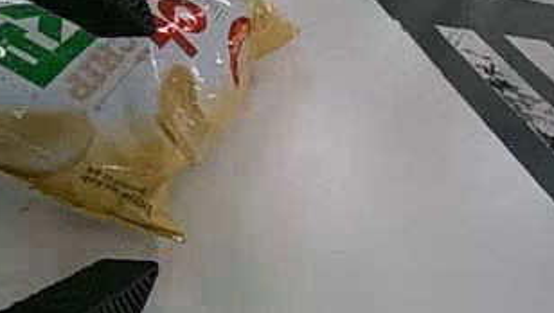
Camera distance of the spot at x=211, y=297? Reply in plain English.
19.8 cm, roughly.
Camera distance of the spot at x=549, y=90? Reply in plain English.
239.9 cm, roughly.
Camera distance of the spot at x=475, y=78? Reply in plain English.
219.8 cm, roughly.
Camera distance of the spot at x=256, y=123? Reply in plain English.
29.3 cm, roughly.
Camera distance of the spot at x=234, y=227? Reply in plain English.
22.9 cm, roughly.
